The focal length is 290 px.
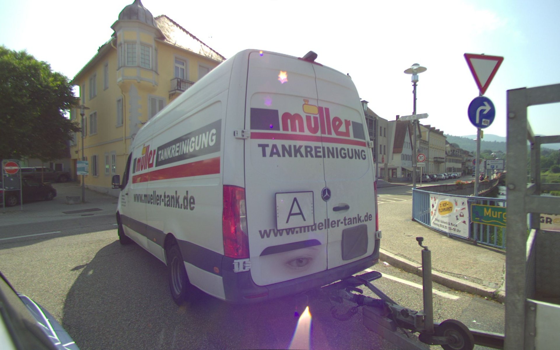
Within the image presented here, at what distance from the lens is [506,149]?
3.29 ft

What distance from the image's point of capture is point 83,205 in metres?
16.6

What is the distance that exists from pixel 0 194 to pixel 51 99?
264 inches

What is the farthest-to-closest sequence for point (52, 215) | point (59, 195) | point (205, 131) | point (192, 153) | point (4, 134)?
point (59, 195)
point (4, 134)
point (52, 215)
point (192, 153)
point (205, 131)

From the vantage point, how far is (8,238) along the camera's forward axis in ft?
25.8

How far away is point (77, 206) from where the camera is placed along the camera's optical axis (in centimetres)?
1619

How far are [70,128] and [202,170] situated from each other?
23187mm

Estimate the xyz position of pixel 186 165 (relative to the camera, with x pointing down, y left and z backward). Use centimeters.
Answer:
(-9, 94, -308)

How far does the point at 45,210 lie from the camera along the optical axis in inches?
590

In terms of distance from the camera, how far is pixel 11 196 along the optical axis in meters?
16.2

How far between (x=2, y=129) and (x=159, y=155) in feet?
64.3

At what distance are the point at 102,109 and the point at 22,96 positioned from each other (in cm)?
557

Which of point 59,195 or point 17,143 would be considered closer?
point 17,143

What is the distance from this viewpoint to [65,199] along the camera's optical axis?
1898 centimetres

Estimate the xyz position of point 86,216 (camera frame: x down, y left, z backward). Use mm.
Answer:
(1781, 8130, -12480)

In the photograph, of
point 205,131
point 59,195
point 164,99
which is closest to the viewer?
point 205,131

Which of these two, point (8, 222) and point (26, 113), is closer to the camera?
point (8, 222)

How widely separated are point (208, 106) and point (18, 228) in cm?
1077

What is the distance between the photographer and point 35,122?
61.4 feet

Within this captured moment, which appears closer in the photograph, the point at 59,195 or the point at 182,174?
the point at 182,174

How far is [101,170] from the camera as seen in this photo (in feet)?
77.1

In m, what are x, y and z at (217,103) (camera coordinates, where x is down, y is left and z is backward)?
(-0.64, 0.54, -2.68)

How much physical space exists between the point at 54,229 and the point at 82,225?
0.73 metres
